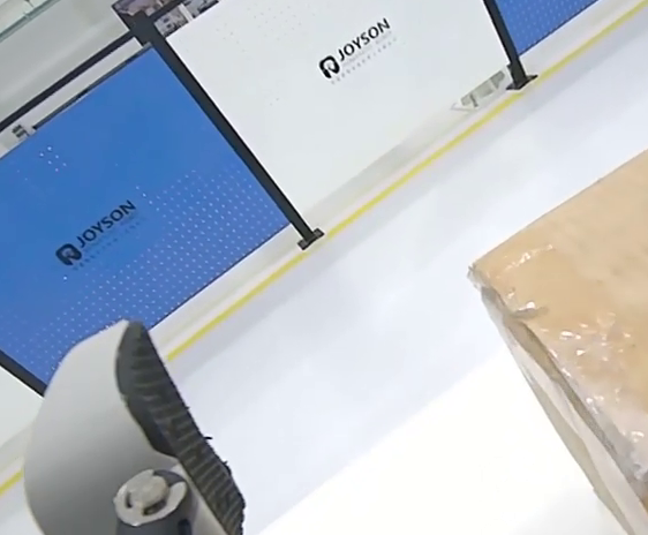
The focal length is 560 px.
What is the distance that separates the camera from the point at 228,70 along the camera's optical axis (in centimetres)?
265.1

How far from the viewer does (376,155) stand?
2.869m

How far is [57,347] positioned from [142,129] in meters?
1.080

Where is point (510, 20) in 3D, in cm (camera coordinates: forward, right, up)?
(283.7, 93.7, 126.7)

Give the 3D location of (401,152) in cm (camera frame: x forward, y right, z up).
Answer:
(303.0, 41.4, 61.0)

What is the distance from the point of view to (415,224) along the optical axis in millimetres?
2314

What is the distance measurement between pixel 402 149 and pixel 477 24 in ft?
2.326

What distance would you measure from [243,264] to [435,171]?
1.066 meters

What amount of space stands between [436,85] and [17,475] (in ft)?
8.919

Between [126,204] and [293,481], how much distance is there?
5.460 ft

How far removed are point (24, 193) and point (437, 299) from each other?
1.852 metres

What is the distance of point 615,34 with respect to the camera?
8.988 feet

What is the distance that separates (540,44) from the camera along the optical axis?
9.884ft

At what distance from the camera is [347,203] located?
2.968 meters

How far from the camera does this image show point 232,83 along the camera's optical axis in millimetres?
2666

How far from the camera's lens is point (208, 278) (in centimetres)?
287.7

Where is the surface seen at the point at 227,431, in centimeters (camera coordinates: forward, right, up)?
(193.1, -32.7, -55.6)

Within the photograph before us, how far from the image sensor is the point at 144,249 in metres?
2.794
